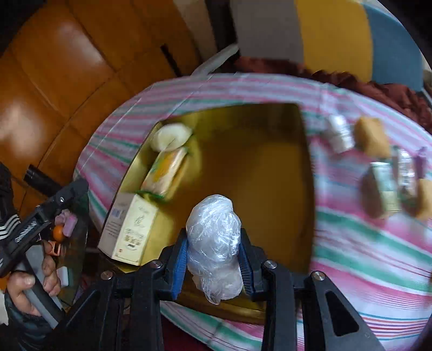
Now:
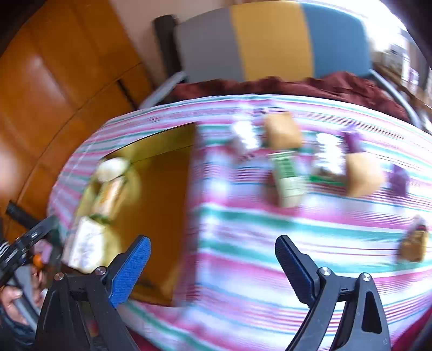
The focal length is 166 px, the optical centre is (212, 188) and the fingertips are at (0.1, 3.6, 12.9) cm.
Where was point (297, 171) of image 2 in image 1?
[393, 186]
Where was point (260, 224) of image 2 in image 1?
[357, 233]
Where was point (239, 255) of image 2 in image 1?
[339, 262]
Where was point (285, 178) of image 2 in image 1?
[387, 192]
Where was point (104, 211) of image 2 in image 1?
[159, 188]
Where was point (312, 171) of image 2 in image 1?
[398, 187]
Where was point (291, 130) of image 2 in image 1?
[382, 139]
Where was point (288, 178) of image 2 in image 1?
[388, 191]
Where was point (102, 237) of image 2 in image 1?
[153, 220]
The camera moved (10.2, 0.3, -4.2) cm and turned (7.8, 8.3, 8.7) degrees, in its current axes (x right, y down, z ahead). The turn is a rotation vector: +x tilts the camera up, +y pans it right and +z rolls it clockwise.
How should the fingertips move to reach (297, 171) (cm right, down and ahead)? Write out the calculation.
Same point in image 1: (393, 186)
Lens distortion: too large to triangulate
Depth by eye ≈ 18.9 cm
Right of the camera ≈ 10.7 cm
Down from the camera ≈ -2.2 cm
Offset = (right, down, depth) - fingertips = (10.7, -2.2, 18.9) - (0.1, 3.6, 12.9) = (10.6, -5.8, 6.0) cm
Between the fingers? no
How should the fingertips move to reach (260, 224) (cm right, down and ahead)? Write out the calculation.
Same point in image 1: (357, 233)
Lens distortion: too large to triangulate
Depth by eye ≈ 19.7 cm
Right of the camera ≈ 5.9 cm
Down from the camera ≈ 4.5 cm
Offset = (right, down, depth) - fingertips = (5.9, 4.5, 19.7) - (0.1, 3.6, 12.9) = (5.8, 0.9, 6.8) cm
Between the fingers? no
